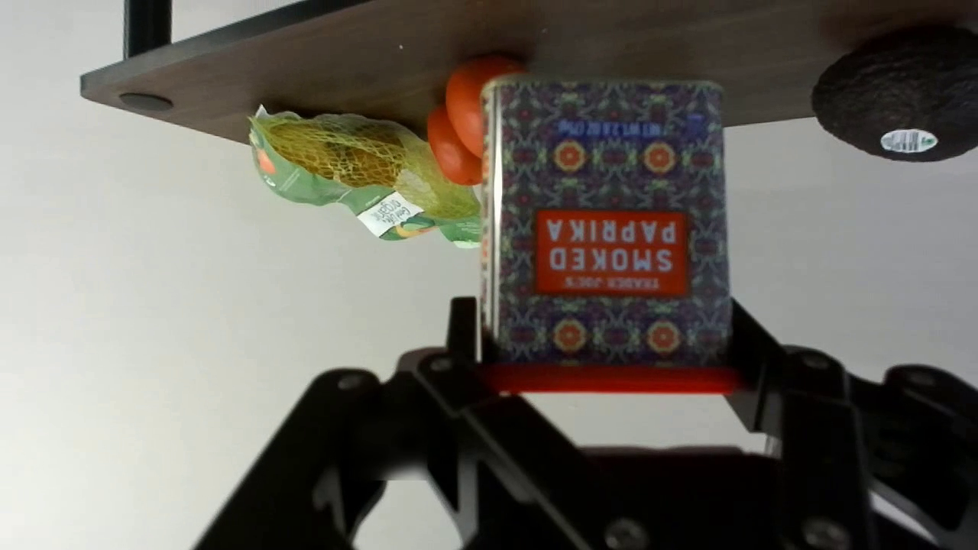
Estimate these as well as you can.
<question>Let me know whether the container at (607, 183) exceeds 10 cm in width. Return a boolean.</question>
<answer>false</answer>
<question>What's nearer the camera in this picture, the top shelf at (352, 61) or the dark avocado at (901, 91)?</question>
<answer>dark avocado</answer>
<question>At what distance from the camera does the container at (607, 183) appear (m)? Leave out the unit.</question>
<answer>0.139</answer>
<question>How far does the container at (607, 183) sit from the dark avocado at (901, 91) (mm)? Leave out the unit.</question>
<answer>239</answer>
